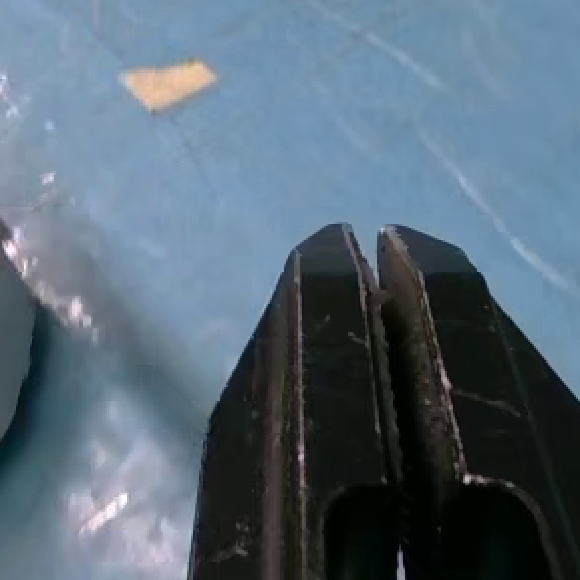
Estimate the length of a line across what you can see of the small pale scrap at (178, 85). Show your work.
Physical span ≈ 3.0 cm
Edges: (129, 92), (215, 80)
Span in pixels = √((215 - 129)² + (92 - 80)²) = 87 px
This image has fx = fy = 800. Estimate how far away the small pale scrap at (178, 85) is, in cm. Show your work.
Distance from the camera = focal length · physical span / span in pixels = 800 · 3.0 / 87 = 27.6 cm
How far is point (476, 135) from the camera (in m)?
0.217
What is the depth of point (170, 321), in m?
0.197
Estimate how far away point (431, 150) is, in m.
0.217
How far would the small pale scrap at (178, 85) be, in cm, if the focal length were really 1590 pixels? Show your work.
Distance from the camera = focal length · physical span / span in pixels = 1590 · 3.0 / 87 = 54.8 cm
